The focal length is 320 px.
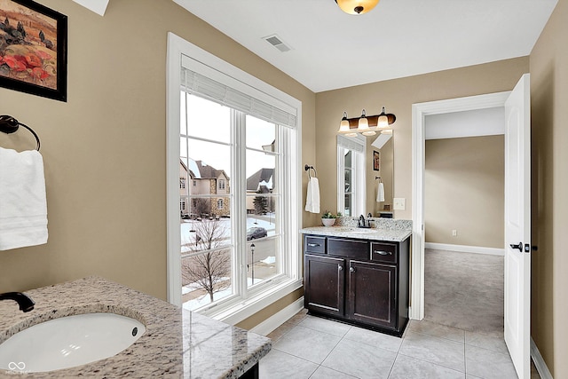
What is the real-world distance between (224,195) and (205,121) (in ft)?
1.95

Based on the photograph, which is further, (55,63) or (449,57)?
(449,57)

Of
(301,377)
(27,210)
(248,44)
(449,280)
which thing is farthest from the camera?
(449,280)

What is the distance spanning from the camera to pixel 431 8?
205 cm

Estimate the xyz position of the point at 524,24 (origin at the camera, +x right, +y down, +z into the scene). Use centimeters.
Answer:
(171, -117, 224)

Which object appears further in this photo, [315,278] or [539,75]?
[315,278]

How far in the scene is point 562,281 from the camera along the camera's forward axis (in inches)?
74.5

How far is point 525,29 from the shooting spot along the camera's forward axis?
231 centimetres

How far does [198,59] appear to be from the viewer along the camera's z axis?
2154 mm

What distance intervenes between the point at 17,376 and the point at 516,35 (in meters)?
3.30

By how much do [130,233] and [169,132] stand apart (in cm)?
64

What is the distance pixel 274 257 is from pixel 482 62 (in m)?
2.69

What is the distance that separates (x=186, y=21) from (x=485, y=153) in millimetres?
6217

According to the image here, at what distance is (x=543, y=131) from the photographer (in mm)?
2262

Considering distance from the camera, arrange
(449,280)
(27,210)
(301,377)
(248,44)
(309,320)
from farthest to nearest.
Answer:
(449,280), (309,320), (248,44), (301,377), (27,210)

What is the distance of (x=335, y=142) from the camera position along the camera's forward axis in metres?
3.69

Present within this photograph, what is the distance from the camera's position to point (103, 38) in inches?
63.0

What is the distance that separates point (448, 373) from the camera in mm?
2244

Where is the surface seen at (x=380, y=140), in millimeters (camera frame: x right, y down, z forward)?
(1051, -533, 3445)

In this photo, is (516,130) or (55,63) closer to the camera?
(55,63)

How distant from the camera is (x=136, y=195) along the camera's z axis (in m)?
1.77

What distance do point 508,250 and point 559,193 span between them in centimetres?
76

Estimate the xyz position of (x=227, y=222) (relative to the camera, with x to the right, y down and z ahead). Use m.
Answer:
(-0.46, 0.27, 2.57)
